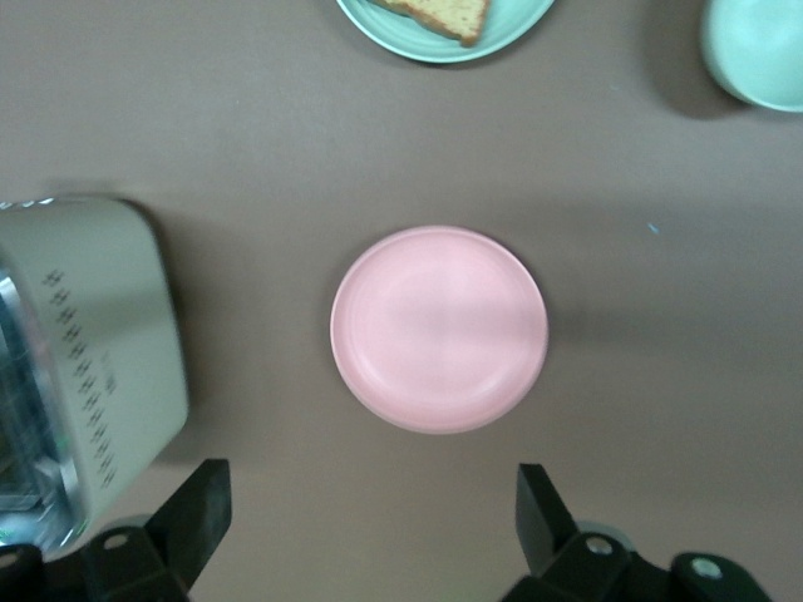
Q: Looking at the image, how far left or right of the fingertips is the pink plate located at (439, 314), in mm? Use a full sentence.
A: The left/right displacement of the pink plate located at (439, 314) relative to the tool tip is 42 millimeters to the right.
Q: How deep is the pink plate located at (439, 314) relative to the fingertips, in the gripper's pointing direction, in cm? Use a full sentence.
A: Measured along the approach axis, the fingertips are short of the pink plate located at (439, 314) by 30.2 centimeters.
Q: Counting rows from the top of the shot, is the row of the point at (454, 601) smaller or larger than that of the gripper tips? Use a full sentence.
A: The row number is larger for the point at (454, 601).
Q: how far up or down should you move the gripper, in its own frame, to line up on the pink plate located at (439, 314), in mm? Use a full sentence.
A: The up/down offset of the pink plate located at (439, 314) from the tool axis, in gripper coordinates, is 29 millimeters up.
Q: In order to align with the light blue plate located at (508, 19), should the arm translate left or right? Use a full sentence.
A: From the hand's current position, the light blue plate located at (508, 19) is to the right.
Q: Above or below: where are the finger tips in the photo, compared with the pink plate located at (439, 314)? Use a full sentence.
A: In the photo, the finger tips are below the pink plate located at (439, 314).
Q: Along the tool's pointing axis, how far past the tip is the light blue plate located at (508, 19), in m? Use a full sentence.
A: Ignoring sideways offset, the light blue plate located at (508, 19) is ahead of the fingertips along the gripper's pointing direction by 0.241 meters.
